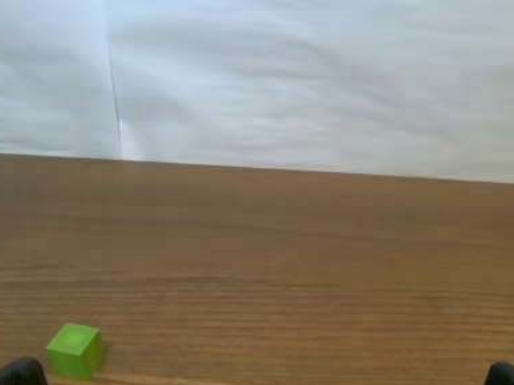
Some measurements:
Hey, how wide's the green cube at (76, 347) in millimeters? Number only. Answer: 37
Camera-to-green cube at (76, 347) range in millimeters? Number only. Answer: 299
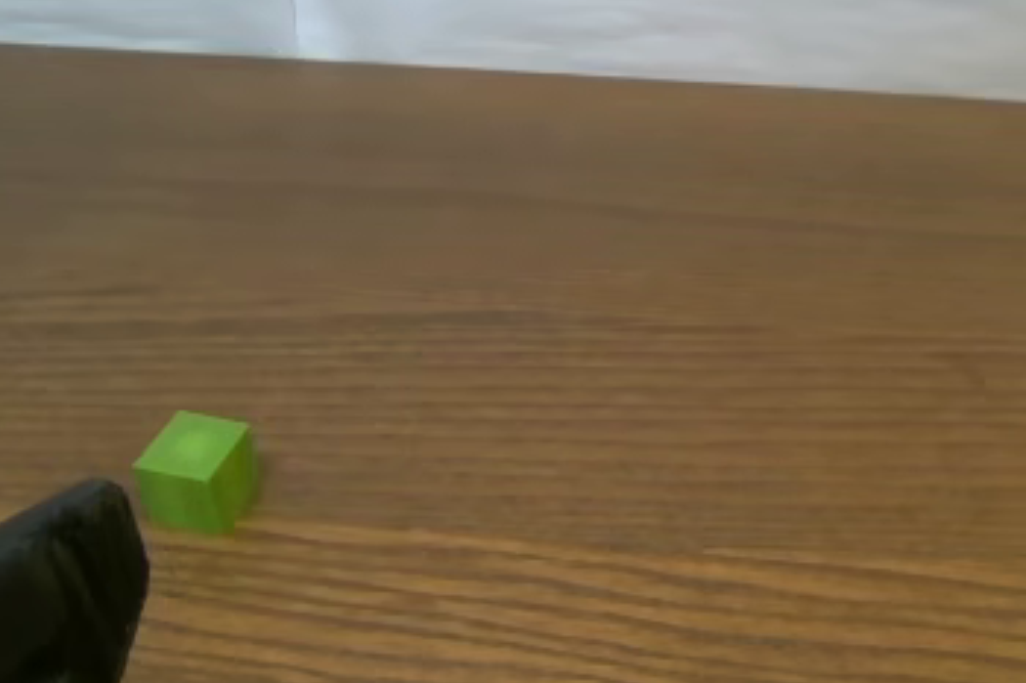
Camera-to-green cube at (194, 467) range in millimeters? Number only. Answer: 298
